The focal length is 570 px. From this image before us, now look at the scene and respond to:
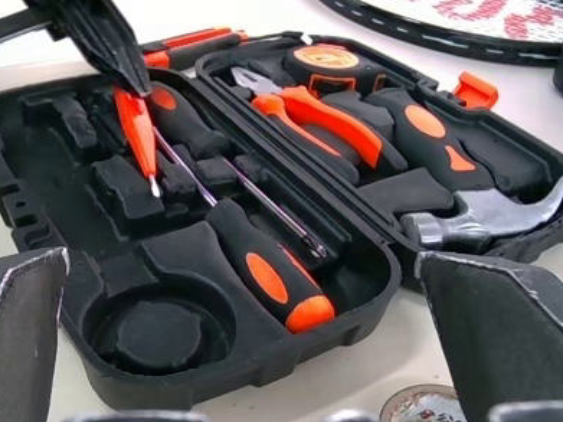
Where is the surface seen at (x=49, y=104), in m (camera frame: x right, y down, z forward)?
(-0.143, -0.067, 0.341)

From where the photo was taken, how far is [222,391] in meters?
0.193

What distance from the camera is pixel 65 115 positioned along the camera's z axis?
332mm

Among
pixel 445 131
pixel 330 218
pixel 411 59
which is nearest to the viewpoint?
pixel 330 218

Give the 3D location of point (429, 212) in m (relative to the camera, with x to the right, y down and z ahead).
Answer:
(0.073, 0.001, 0.297)

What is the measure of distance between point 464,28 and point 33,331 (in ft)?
1.949

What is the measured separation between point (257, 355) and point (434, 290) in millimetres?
107

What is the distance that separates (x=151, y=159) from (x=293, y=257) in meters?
0.092

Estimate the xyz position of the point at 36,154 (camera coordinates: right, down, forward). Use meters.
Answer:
(-0.139, -0.033, 0.313)

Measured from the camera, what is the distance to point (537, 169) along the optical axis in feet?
1.114

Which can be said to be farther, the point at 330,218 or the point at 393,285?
the point at 330,218

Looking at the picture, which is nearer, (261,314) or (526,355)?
(526,355)

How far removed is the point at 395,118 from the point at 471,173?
0.066 metres

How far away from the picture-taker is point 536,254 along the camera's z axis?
283 millimetres

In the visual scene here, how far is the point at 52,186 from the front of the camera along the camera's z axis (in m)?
0.291

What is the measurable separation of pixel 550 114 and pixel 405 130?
180 millimetres

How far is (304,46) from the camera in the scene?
1.427ft

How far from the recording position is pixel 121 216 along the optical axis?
10.50 inches

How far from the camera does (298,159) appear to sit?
0.306 metres

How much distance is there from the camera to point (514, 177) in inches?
12.93

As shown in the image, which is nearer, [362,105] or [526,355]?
[526,355]

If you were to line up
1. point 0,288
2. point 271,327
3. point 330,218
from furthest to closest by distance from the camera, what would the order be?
point 330,218 > point 271,327 > point 0,288

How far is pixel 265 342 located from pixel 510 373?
13.6cm
